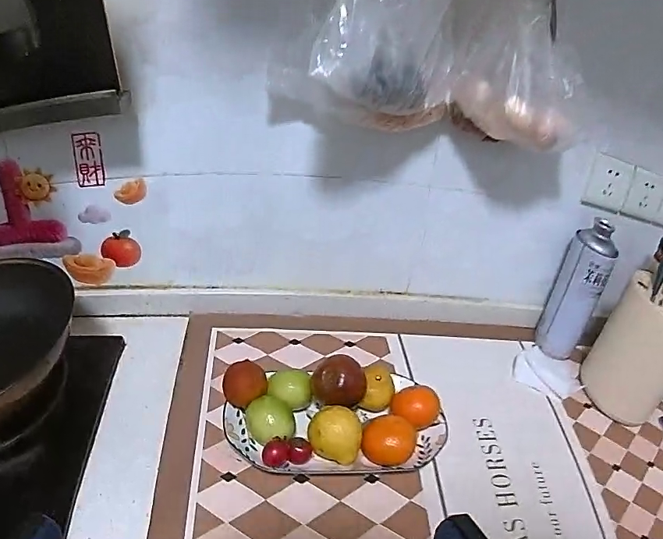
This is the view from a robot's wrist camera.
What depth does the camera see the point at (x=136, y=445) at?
506 mm
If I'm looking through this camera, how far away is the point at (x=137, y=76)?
538 mm
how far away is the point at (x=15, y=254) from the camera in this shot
636 mm
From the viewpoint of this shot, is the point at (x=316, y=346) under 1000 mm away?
yes
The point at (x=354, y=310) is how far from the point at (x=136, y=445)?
396 mm
